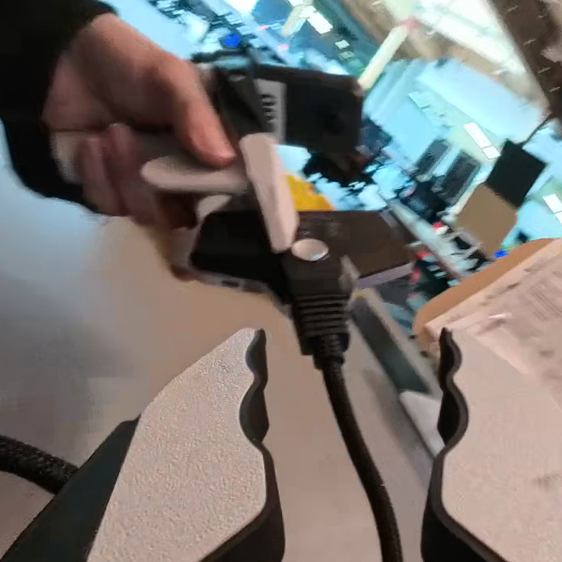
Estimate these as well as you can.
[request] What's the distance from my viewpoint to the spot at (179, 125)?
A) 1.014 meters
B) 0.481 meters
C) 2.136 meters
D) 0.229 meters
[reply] D)
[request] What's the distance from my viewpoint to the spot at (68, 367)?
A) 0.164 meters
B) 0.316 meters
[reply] B)
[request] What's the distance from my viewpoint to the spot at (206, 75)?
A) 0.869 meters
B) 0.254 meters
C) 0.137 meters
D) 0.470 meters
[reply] B)
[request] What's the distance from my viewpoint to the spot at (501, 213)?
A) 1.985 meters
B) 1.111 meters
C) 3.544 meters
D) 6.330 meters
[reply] A)
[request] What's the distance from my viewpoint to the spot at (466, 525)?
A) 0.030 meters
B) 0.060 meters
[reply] B)
